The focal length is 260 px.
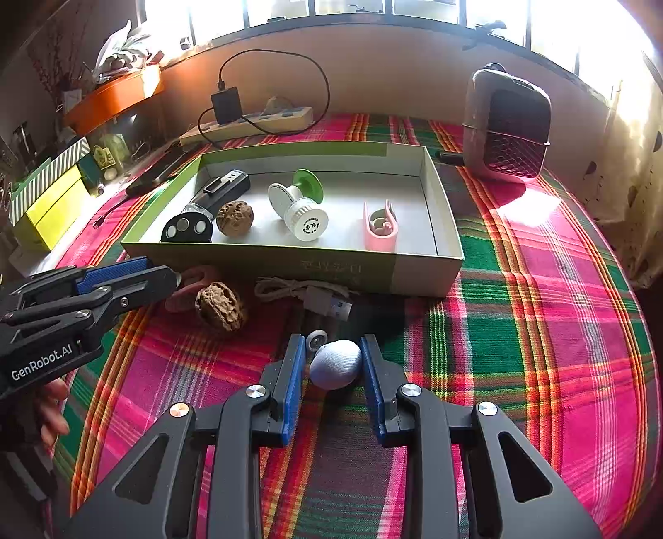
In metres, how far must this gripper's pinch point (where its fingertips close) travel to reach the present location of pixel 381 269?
0.05

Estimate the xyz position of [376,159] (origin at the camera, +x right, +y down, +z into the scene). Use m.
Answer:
(0.045, -0.114, 0.224)

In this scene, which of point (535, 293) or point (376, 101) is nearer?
point (535, 293)

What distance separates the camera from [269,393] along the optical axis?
76 mm

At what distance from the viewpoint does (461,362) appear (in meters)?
0.12

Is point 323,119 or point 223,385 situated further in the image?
point 323,119

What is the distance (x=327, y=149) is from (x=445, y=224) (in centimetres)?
13.9

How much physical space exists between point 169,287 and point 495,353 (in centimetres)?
19.1

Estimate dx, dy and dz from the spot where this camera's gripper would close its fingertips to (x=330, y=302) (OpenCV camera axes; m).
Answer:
(-0.001, -0.023, 0.007)

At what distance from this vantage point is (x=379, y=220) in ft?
0.57

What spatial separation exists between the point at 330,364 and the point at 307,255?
5.7 centimetres

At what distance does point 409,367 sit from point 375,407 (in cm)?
5.3

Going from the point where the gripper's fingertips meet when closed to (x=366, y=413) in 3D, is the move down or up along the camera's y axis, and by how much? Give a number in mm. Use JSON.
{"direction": "down", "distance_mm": 28}

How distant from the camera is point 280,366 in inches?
3.65

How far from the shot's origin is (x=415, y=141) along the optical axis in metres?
0.32

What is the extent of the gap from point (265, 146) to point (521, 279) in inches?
10.13

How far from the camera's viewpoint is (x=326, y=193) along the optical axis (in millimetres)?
218

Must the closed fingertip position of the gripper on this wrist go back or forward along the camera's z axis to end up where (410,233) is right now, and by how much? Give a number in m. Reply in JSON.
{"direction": "forward", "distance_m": 0.052}

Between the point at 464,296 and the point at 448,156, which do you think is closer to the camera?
the point at 464,296

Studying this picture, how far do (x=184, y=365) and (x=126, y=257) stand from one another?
0.502ft

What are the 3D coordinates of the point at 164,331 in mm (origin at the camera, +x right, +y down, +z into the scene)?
(-109, 35, 141)

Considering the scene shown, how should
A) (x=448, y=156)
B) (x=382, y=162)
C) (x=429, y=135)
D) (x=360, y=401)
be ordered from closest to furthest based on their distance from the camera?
(x=360, y=401) → (x=382, y=162) → (x=448, y=156) → (x=429, y=135)

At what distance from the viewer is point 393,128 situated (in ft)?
1.16

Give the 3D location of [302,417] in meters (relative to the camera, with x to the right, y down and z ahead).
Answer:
(-0.013, 0.066, 0.108)

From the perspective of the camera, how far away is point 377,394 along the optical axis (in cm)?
7.7

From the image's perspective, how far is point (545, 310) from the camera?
0.13m

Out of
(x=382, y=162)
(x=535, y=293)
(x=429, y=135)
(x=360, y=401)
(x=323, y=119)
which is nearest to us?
(x=360, y=401)
